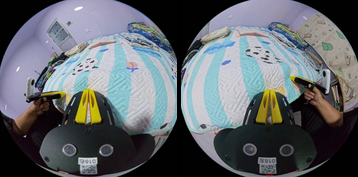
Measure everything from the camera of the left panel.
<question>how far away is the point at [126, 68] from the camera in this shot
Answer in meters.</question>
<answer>0.156</answer>
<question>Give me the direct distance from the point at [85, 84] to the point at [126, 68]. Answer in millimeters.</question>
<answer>168</answer>
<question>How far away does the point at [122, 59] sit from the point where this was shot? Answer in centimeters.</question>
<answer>19.2</answer>
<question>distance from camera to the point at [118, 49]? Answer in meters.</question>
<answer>0.264</answer>
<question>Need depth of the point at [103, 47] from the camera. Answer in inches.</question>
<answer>15.0</answer>
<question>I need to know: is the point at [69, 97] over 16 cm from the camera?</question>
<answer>yes</answer>
